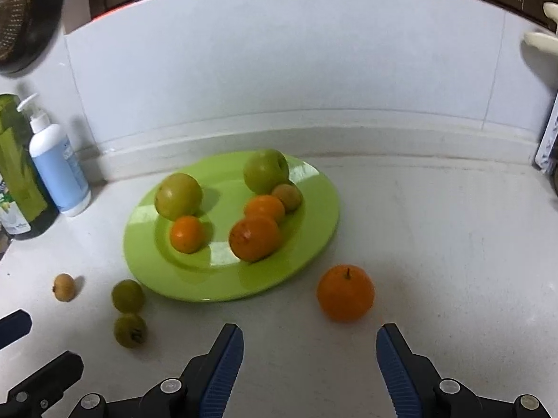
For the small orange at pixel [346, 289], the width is 1.6 inches.
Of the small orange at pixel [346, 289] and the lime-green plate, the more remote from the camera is the lime-green plate.
